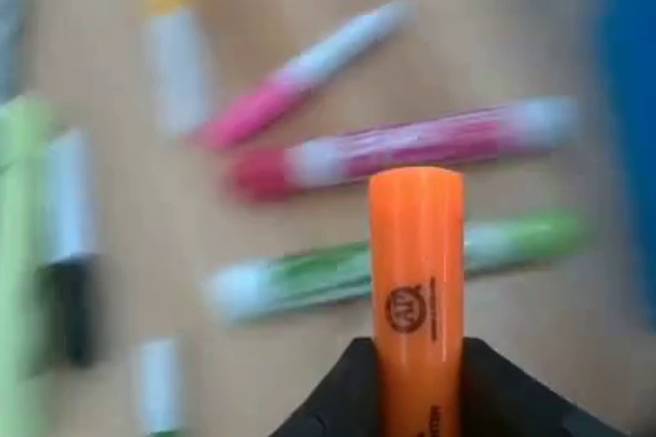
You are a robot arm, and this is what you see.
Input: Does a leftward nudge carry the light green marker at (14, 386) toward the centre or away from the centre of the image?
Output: away from the centre
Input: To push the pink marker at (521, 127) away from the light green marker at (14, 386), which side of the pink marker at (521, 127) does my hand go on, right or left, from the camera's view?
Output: left
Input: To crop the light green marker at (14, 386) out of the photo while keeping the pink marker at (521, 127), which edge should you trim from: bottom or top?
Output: bottom
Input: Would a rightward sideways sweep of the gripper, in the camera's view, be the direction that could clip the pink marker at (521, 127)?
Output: yes
